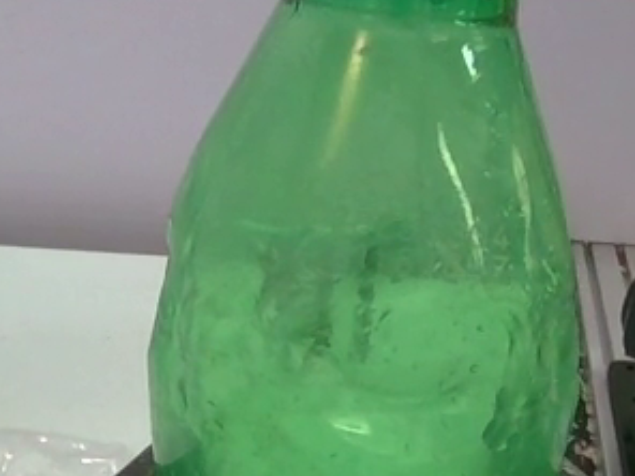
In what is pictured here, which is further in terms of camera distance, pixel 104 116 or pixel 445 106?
pixel 104 116

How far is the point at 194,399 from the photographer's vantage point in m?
0.101

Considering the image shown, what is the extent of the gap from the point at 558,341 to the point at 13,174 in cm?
83.3

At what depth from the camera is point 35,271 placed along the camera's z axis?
768 millimetres

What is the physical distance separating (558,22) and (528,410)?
2.177ft

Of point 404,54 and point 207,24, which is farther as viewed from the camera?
point 207,24

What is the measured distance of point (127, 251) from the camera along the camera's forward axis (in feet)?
2.875

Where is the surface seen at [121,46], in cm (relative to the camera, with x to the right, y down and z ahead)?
(-17.4, -16.9, 78.8)

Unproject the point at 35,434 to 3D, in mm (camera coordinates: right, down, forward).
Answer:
(-185, 129, 547)

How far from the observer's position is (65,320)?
686 mm

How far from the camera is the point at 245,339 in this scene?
0.310 feet

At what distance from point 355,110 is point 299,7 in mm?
14

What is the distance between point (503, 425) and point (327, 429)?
2.1cm

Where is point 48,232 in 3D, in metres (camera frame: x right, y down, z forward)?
(-0.275, -0.004, 0.884)

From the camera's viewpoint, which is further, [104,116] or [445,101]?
[104,116]

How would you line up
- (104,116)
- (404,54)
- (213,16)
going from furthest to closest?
(104,116) > (213,16) > (404,54)

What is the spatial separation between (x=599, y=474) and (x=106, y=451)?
314 mm

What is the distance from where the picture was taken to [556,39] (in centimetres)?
71.4

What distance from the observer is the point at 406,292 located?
9.0 centimetres

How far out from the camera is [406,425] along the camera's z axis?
0.093m

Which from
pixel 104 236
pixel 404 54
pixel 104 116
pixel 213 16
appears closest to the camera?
pixel 404 54

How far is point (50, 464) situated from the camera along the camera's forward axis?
517 mm
